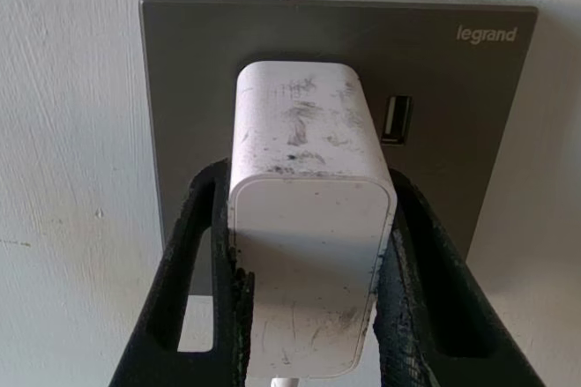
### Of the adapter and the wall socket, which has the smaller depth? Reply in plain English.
Comparing how far the adapter and the wall socket are from the camera, the nearer is the adapter.

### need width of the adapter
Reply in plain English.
The real width of the adapter is roughly 1.1 in.

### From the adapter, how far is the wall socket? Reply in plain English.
The distance of the adapter from the wall socket is about 2.0 in.

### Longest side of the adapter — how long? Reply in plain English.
The real-world length of the adapter comes to approximately 2.7 in.

